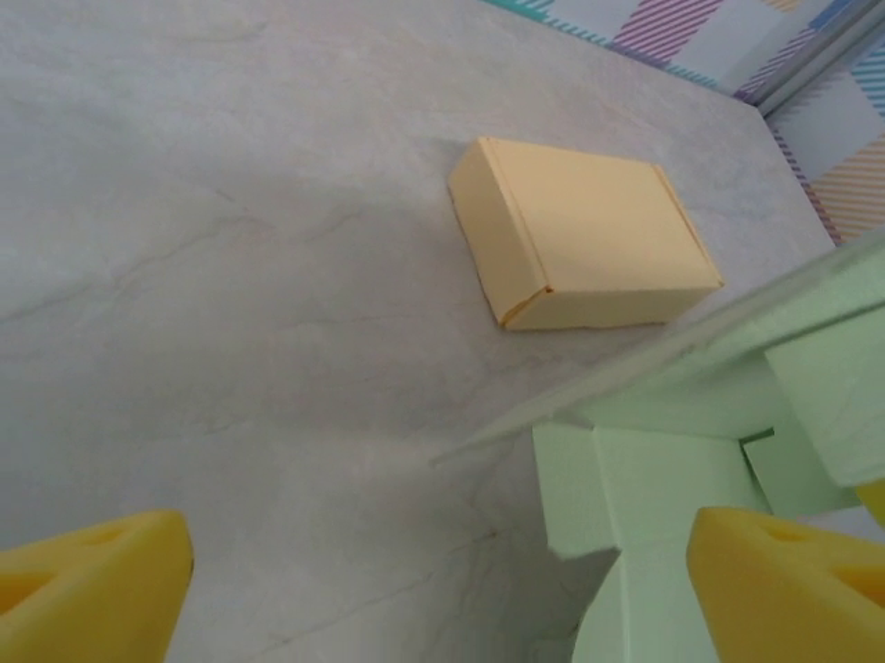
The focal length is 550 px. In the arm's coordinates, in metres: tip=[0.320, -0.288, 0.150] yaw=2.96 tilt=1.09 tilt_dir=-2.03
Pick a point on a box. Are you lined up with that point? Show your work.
Box: at (585, 241)
Going straight down, the gripper lands at: (267, 608)
Offset right in the image ~ 0.132 m
Offset up in the image ~ 0.181 m
Image right, in the arm's axes = (cos(yaw), sin(yaw)) = (cos(2.96), sin(2.96)) = (-0.984, 0.181)
Image up, in the arm's axes = (-sin(yaw), cos(yaw)) = (-0.181, -0.984)
Move = offset right * image right + offset up * image up = 0.132 * (-0.984, 0.181) + 0.181 * (-0.181, -0.984) = (-0.163, -0.154) m
Goal = tip + move = (0.320, -0.288) + (-0.163, -0.154) = (0.157, -0.442) m
Length of the move = sqrt((-0.163)**2 + (-0.154)**2) = 0.224 m
Lined up (within 0.02 m)? 0.224 >= 0.02, so no
